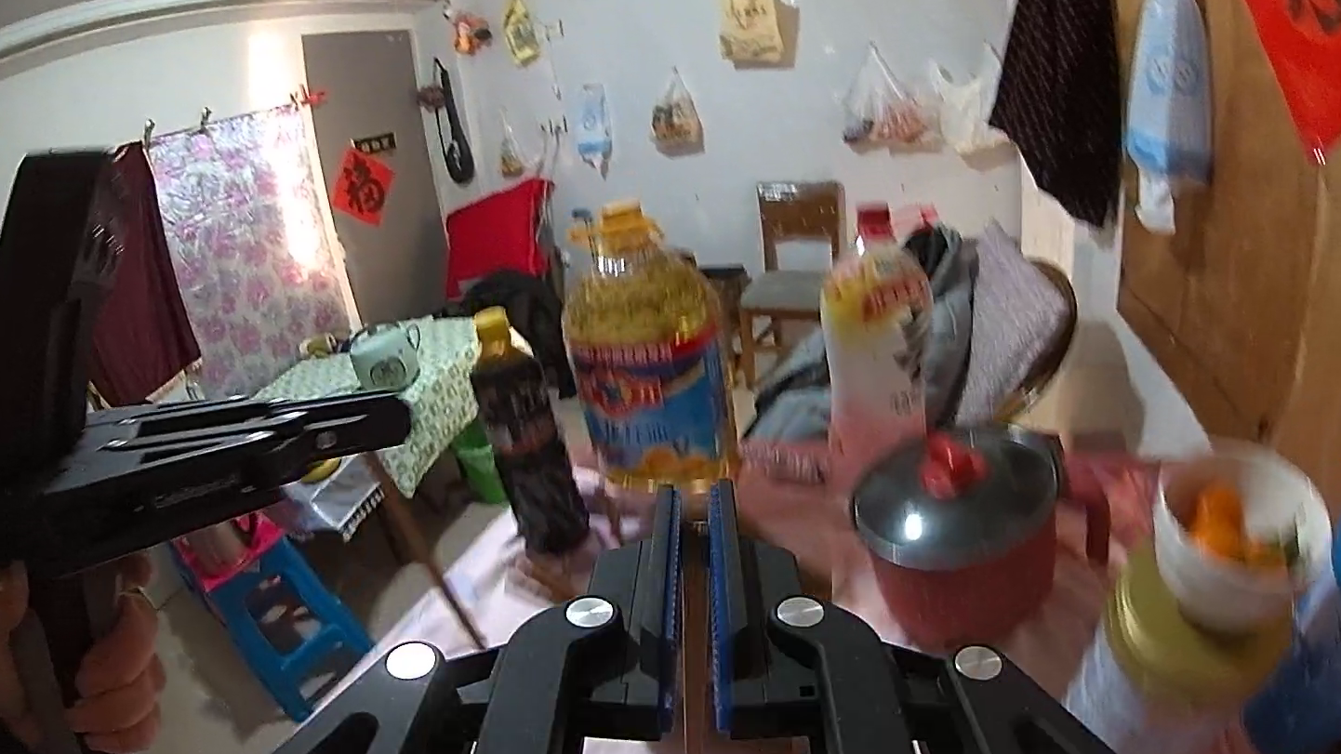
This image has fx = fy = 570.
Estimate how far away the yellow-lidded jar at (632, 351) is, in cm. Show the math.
True size: about 15.7 cm
Endpoints: (571, 364), (723, 334)
Size in the image = sqrt((723 - 571)^2 + (364 - 334)^2) = 155 px
Distance = focal length * true size / size in the image = 570 * 15.7 / 155 = 57.7 cm
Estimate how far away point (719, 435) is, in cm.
60.0
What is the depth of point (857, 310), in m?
0.47
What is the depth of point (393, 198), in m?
2.65
